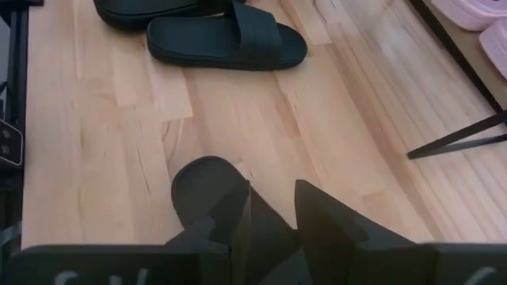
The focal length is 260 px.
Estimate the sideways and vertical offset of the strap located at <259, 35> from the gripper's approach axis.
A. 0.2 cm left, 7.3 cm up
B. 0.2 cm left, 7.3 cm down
A
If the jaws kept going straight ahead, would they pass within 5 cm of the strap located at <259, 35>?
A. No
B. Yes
A
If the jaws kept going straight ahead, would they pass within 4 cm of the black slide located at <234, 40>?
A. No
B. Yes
A
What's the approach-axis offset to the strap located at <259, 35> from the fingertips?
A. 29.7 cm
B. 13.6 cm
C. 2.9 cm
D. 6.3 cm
A
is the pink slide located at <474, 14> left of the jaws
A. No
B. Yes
A
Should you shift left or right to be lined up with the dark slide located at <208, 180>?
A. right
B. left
B
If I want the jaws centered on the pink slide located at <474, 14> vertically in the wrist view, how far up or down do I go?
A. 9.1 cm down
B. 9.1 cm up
B
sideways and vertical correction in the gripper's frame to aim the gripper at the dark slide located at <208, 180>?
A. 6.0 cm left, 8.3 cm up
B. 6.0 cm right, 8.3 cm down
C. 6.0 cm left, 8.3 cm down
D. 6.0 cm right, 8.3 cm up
C
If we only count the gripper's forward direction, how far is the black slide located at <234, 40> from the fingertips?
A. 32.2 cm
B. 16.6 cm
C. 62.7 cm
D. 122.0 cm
A
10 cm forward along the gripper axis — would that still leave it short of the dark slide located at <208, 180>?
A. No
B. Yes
B
